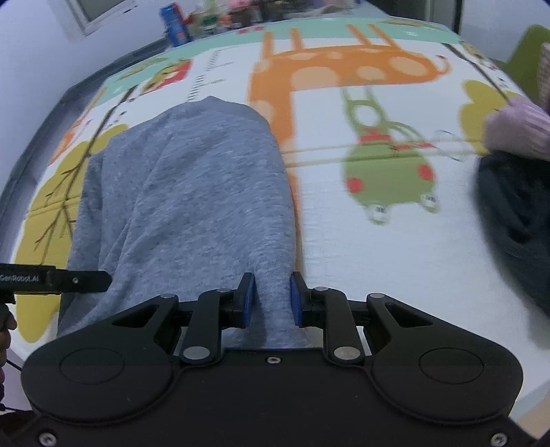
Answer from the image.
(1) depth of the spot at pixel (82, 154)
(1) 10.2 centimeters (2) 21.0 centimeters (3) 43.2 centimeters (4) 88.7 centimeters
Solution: 3
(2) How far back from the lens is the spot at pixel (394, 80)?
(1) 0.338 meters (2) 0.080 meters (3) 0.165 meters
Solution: 1
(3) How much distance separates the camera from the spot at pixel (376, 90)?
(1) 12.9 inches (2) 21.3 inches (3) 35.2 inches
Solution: 1
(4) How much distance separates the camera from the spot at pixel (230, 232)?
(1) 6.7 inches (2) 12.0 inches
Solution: 1
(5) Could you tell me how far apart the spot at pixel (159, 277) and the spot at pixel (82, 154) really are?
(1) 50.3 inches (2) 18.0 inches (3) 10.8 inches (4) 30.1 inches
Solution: 2
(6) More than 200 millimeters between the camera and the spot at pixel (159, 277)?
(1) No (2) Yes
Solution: 1
